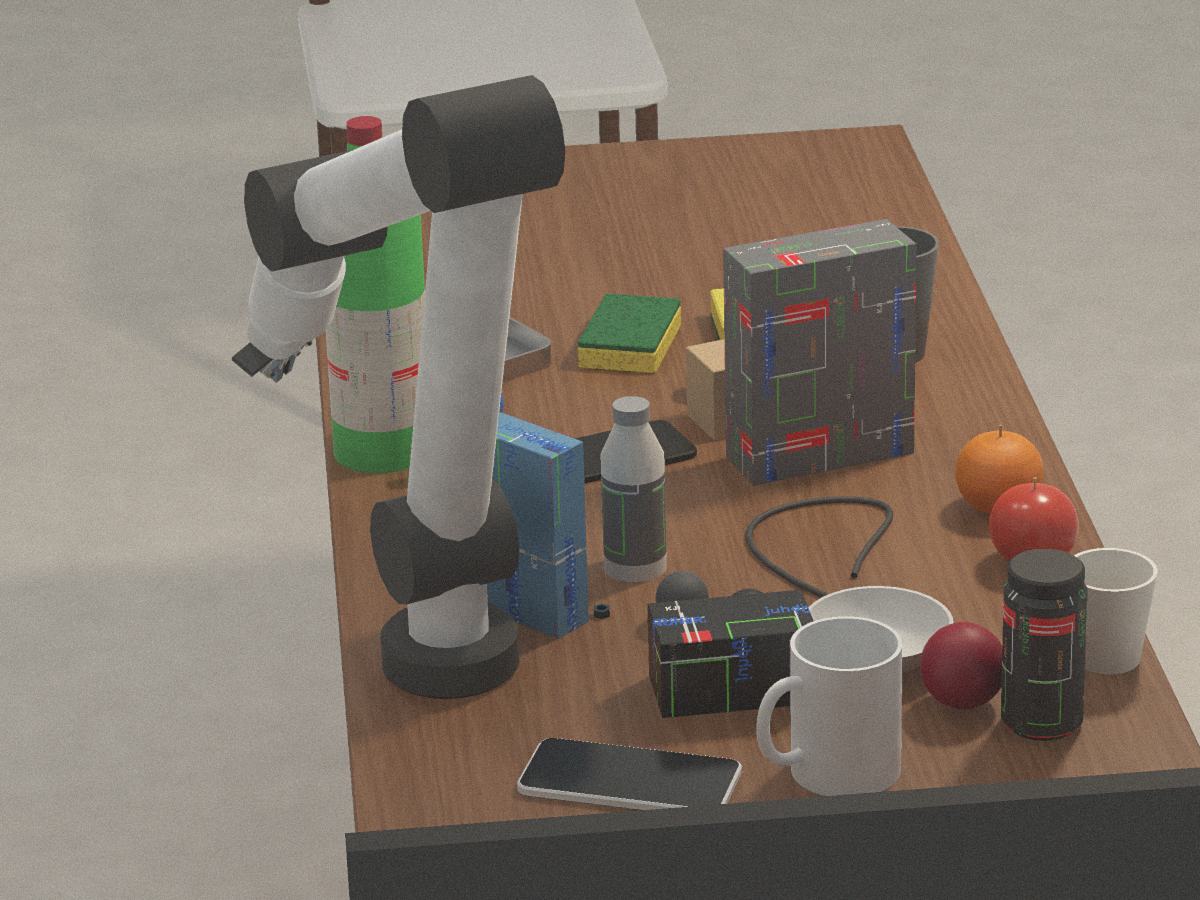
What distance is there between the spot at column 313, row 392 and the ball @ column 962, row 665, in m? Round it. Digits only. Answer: 2.2
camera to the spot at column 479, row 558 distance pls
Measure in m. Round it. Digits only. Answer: 2.9
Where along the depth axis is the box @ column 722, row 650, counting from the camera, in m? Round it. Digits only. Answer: 2.9
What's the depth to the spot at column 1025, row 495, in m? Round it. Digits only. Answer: 3.1
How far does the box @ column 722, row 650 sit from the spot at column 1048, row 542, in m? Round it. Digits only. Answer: 0.3
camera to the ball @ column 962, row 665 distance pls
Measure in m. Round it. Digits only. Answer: 2.8
